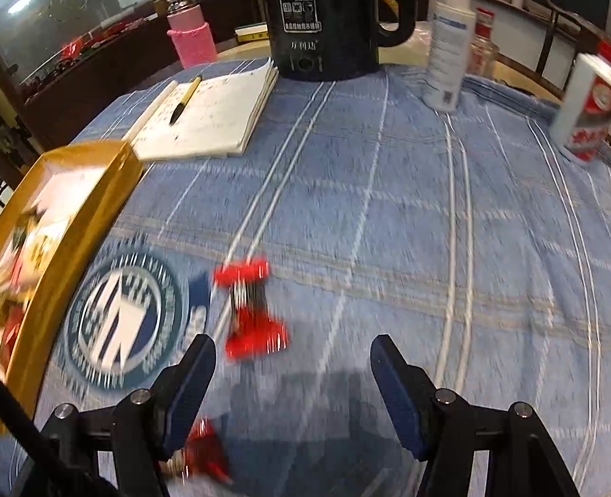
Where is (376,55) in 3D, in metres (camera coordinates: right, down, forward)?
(0.100, -0.265, 0.322)

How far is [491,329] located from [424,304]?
52 mm

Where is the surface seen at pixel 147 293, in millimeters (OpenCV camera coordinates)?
(-116, 32, 187)

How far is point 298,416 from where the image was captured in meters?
0.140

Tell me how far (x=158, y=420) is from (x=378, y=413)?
12.0 cm

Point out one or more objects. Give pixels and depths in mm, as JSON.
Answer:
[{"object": "red snack wrapper", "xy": [252, 308], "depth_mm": 157}]

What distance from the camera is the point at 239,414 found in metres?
0.142

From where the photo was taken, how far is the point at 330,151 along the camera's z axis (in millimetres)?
249

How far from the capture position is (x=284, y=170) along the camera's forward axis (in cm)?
24.0

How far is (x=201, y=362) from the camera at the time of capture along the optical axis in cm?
9.4

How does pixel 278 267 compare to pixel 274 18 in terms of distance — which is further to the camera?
pixel 274 18

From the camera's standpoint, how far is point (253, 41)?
548 millimetres

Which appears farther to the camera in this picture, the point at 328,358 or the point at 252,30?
the point at 252,30

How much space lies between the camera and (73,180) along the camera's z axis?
27.8 centimetres

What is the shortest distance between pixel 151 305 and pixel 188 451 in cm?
10.4

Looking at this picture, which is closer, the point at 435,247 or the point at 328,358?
the point at 328,358

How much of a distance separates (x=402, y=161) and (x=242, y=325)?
190 millimetres

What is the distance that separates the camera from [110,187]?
0.713 ft
